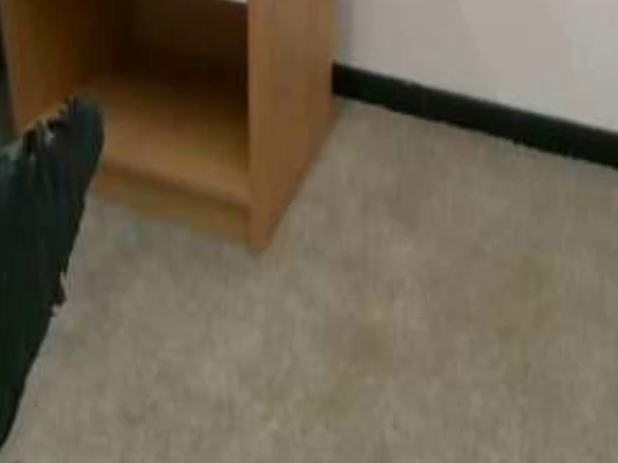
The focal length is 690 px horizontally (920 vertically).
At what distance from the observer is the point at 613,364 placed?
0.835 metres

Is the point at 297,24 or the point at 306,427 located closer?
the point at 306,427

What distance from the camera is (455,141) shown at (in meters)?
1.156

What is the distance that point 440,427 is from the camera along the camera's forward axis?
769 mm

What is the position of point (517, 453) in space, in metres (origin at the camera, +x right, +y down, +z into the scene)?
(0.227, 0.178, 0.749)

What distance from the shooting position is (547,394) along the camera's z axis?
801mm

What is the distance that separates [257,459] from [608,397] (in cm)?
40.8

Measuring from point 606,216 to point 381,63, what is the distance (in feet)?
1.377

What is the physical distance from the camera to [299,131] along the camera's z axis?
3.373 ft

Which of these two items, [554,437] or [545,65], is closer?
[554,437]

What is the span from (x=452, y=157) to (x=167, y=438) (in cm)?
59.6

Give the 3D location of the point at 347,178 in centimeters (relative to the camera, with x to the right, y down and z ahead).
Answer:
(6.4, -6.5, 107.6)

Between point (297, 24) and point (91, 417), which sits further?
point (297, 24)

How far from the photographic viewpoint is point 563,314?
2.922 ft

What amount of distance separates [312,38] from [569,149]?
0.460m

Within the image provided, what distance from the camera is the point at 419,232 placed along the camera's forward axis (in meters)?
0.997

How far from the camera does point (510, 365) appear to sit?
832 mm

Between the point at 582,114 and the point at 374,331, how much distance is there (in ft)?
1.625

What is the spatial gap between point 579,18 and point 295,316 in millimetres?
575

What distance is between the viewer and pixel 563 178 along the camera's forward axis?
1.088m

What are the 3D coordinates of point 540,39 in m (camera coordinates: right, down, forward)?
(0.378, -0.234, 1.072)
